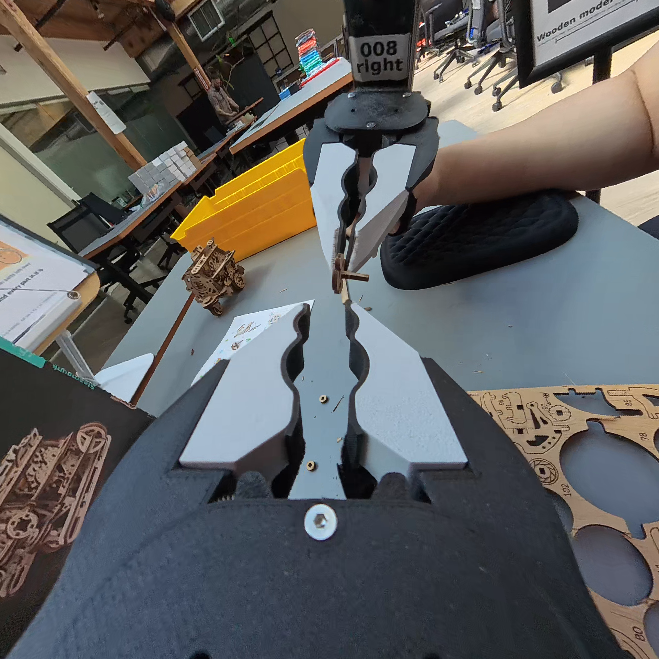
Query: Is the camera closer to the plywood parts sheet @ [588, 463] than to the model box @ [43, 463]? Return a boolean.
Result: true
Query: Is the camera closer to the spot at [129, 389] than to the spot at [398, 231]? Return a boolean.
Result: false
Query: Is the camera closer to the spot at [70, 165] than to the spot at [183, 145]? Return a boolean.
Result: false
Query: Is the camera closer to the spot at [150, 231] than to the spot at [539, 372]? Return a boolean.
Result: false
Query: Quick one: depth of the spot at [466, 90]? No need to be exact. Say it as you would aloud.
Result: two hundred ninety-seven centimetres
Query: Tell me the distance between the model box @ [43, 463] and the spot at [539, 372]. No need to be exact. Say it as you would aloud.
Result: thirty-nine centimetres
